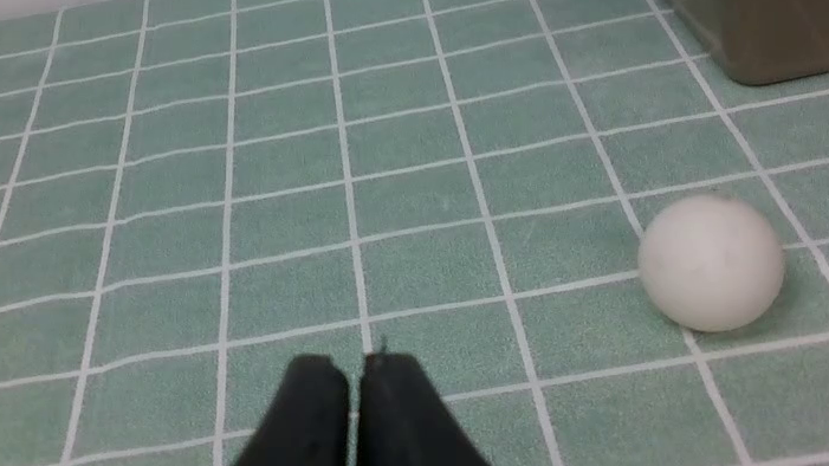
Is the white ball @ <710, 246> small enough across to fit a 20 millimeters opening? No.
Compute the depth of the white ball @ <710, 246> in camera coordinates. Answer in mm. 304 millimeters.
